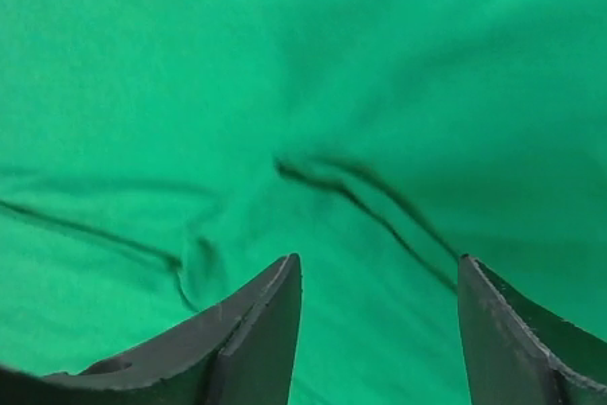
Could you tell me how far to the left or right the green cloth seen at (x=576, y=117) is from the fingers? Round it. right 6 centimeters
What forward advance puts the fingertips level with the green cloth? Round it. 4 centimeters
